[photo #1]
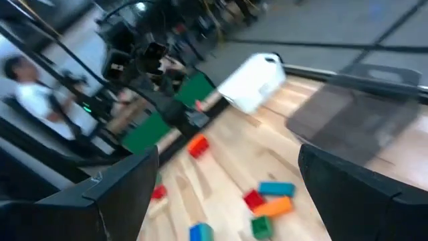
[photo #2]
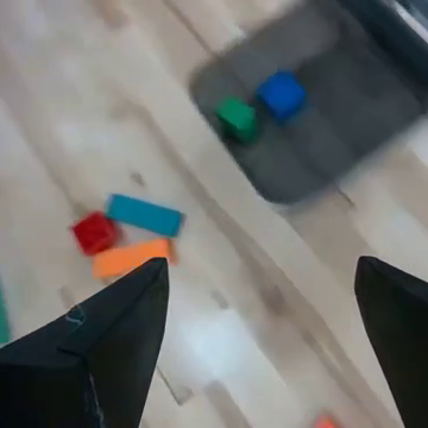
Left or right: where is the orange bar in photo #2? left
